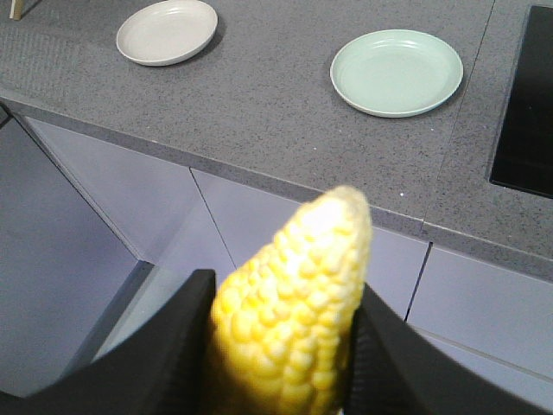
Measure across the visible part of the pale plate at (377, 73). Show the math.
Physical span ≈ 19.4 cm
Opposite edges: (330, 73), (462, 73)
Apparent span = 462 - 330 = 132 px
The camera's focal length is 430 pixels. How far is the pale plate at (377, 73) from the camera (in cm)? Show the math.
Distance from the camera = focal length · physical span / apparent span = 430 · 19.4 / 132 = 63.2 cm
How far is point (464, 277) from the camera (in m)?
0.597
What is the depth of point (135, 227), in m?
1.127
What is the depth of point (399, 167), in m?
0.587
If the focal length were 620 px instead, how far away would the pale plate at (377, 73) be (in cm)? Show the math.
Distance from the camera = focal length · physical span / apparent span = 620 · 19.4 / 132 = 91.1 cm
